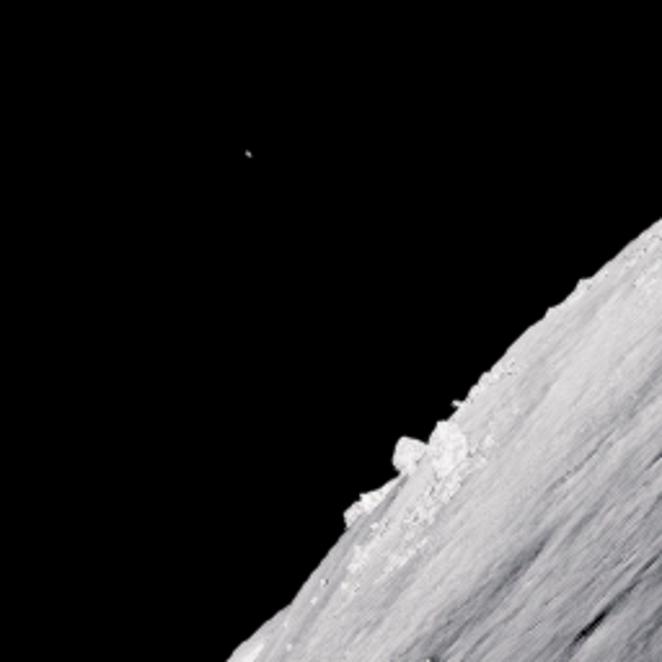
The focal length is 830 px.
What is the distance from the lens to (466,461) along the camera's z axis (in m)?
53.2

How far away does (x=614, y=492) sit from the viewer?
27.7 metres

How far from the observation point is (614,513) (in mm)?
25333

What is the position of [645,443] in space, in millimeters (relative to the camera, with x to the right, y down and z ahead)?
(11972, 4273, 29736)

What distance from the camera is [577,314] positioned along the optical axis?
5871cm

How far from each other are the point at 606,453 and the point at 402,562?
1906 cm

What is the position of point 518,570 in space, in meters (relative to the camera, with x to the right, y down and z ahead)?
(7.23, 8.99, 30.57)

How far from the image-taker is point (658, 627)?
47.7 ft

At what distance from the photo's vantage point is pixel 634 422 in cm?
3376

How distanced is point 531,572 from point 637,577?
1079 centimetres

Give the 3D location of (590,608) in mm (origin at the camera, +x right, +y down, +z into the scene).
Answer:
(6294, 6638, 19126)

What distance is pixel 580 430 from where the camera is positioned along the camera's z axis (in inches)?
1594

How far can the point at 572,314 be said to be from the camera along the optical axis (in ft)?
196
